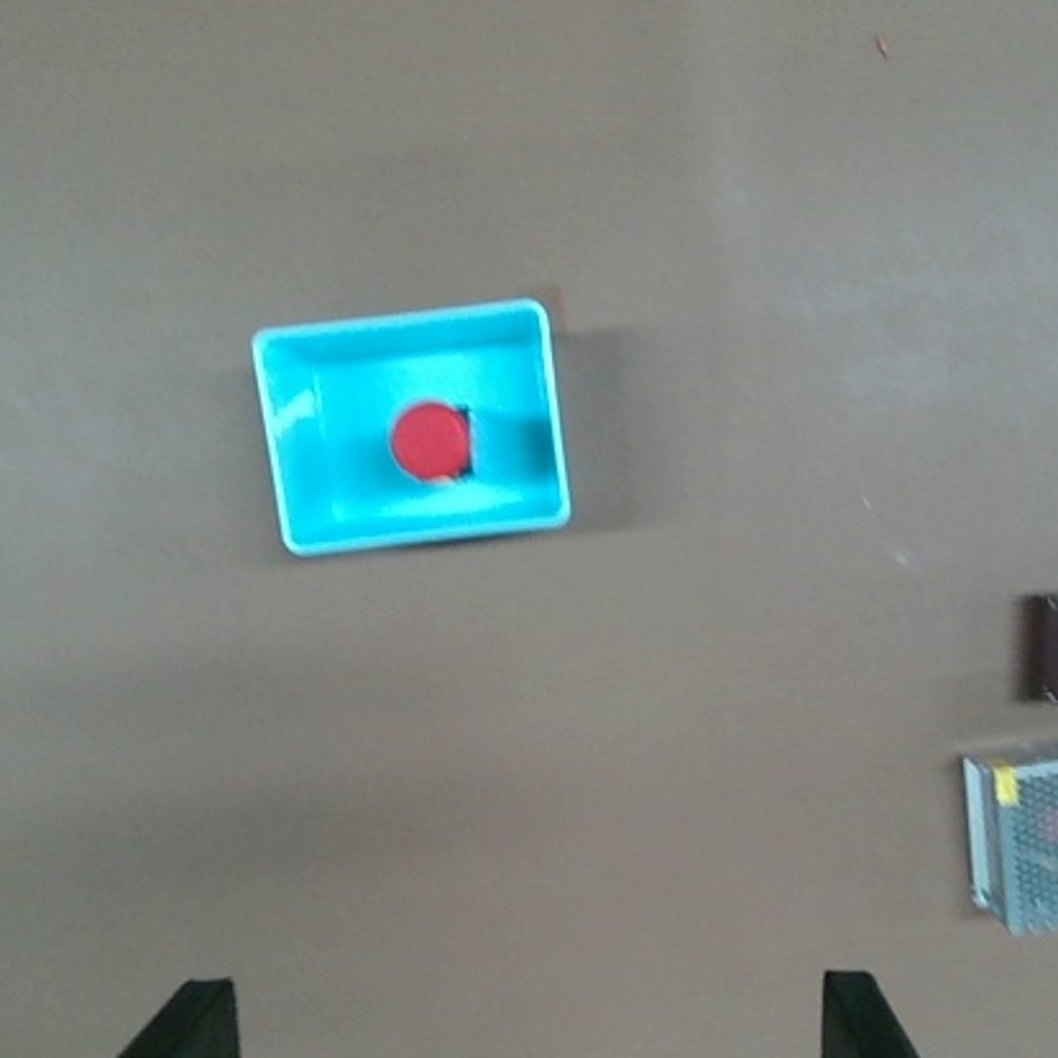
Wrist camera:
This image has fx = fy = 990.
Operator: the red button how wide
Robot: 0.038 m.
Operator: What distance separates the red button @ (430, 443) from the cyan box @ (300, 435)?
Robot: 0.085 m.
Operator: Give me the range from the camera to the red button.
Robot: 0.479 m.
